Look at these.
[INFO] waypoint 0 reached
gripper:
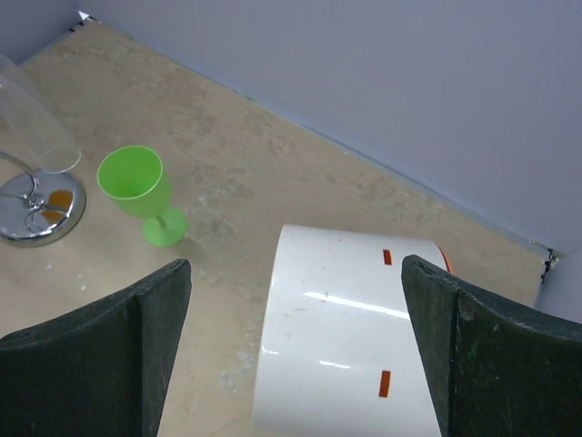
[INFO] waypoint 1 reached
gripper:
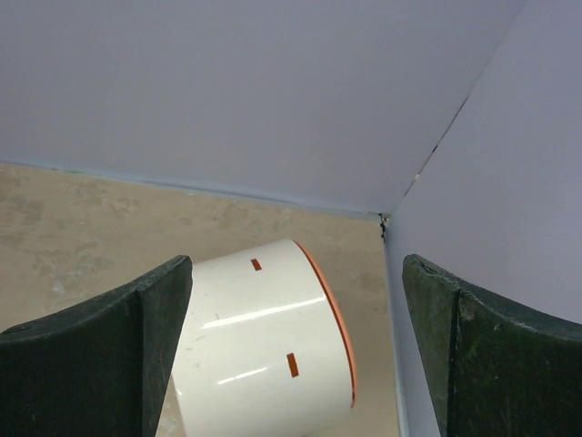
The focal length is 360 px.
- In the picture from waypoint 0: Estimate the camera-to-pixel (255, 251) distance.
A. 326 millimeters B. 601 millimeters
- B
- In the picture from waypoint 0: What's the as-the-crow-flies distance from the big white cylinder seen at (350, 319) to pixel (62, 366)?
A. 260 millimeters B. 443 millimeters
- A
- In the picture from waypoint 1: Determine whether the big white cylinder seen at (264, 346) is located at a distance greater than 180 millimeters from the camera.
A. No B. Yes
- B
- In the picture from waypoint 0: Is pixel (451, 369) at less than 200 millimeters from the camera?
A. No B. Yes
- B
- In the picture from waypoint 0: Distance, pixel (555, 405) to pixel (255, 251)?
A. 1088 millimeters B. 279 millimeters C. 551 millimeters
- C
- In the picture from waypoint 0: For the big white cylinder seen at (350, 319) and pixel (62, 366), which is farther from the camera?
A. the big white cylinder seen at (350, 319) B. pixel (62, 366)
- A
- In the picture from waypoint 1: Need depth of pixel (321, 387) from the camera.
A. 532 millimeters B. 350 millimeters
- B
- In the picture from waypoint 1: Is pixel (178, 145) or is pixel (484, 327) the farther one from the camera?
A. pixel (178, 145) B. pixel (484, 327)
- A
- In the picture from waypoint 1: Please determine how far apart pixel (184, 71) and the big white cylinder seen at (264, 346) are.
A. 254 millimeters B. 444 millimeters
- B
